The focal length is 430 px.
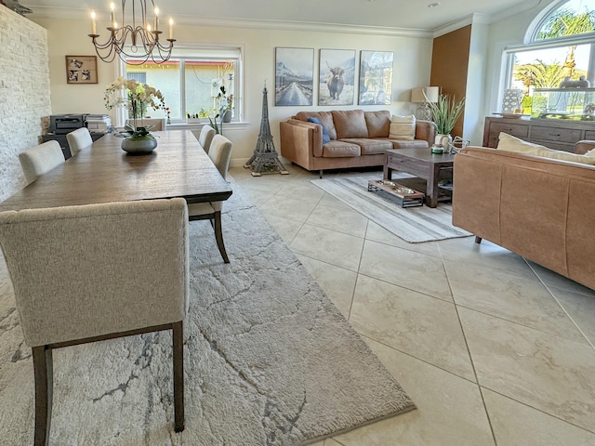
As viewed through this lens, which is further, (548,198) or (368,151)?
(368,151)

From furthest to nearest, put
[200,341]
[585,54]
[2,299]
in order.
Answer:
[585,54], [2,299], [200,341]

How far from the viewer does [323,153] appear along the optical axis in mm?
5723

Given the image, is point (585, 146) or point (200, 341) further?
point (585, 146)

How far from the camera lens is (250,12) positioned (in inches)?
231

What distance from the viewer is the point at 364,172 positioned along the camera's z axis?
6254mm

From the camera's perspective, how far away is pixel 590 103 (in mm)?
5188

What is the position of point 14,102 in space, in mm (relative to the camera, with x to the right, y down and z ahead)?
(-3044, -1295, 4582)

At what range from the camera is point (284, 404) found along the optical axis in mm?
1578

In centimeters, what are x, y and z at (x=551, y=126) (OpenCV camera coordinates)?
(313, -119, 525)

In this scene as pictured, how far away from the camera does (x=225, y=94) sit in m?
6.64

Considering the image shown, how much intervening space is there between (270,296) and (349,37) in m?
5.63

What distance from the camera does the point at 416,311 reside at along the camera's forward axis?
2299 mm

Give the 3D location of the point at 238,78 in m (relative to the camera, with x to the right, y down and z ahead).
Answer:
(-0.91, -2.24, 6.60)

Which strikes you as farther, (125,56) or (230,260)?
(125,56)

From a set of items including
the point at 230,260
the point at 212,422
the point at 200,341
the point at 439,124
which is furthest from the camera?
the point at 439,124

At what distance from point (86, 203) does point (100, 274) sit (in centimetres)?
55

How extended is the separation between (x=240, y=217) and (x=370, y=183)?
1765 millimetres

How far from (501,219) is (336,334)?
1535 mm

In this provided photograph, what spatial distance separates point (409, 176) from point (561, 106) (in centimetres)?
208

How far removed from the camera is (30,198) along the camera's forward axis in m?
1.72

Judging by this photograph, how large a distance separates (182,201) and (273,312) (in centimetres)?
114

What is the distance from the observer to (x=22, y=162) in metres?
2.13
